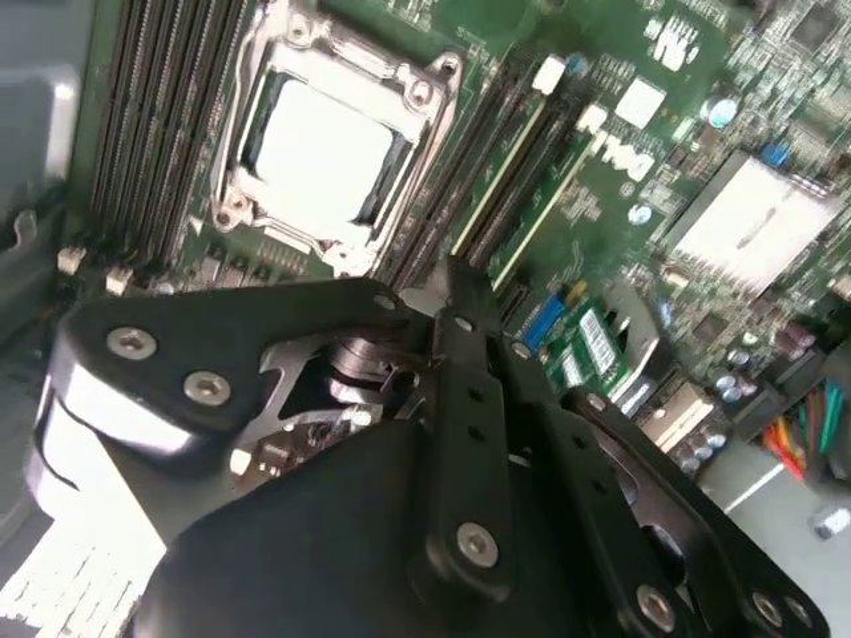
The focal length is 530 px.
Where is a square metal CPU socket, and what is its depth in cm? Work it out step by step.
Pixel: (347, 122)
Edge pixels: (305, 251), (369, 42)
Size in pixels = sqrt((369 - 305)^2 + (251 - 42)^2) = 219 px
Real size ≈ 8.4 cm
Depth = focal length * real size / size in pixels = 530 * 8.4 / 219 = 20.3 cm
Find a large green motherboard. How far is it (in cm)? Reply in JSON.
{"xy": [681, 93], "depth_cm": 18.7}
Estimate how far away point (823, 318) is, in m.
0.227
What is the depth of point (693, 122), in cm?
19.1
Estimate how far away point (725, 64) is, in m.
0.181
